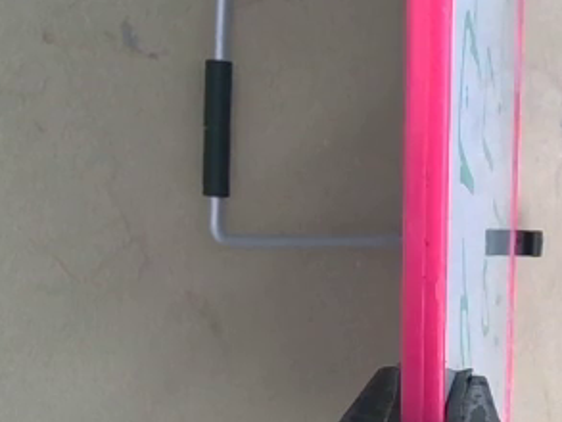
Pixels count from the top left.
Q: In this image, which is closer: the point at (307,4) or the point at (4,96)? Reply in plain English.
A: The point at (4,96) is the nearer one.
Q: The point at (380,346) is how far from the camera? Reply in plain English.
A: Estimated at 390mm.
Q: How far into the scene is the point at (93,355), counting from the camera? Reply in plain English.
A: Somewhere near 330mm.
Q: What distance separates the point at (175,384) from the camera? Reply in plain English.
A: It's roughly 345mm from the lens.
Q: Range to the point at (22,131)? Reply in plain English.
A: The depth is 314mm.
